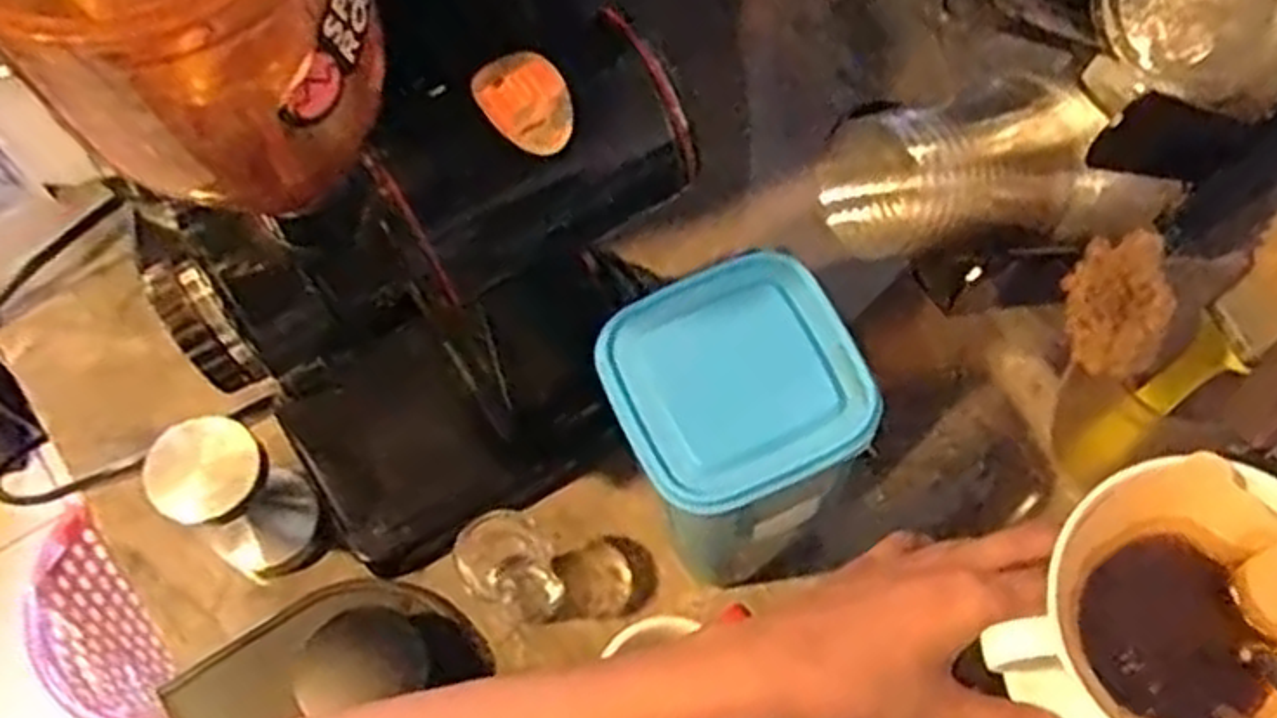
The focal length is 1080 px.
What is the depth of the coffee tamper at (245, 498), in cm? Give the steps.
Edge pixels: (162, 433), (311, 565)
Real size: about 9.9 cm
Size in pixels = sqrt((311 - 162)^2 + (565 - 433)^2) = 199 px
Depth = focal length * real size / size in pixels = 1080 * 9.9 / 199 = 53.7 cm
